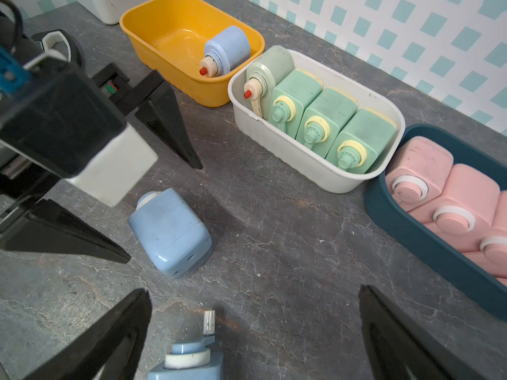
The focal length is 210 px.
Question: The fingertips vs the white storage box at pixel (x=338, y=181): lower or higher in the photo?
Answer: lower

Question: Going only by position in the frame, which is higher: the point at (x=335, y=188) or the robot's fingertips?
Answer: the point at (x=335, y=188)

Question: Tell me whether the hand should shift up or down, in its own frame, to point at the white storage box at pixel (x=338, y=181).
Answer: down

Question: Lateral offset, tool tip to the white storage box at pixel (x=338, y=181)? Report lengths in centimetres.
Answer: 11.0cm right

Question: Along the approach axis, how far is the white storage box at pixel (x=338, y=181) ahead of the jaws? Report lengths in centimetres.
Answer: 19.0cm

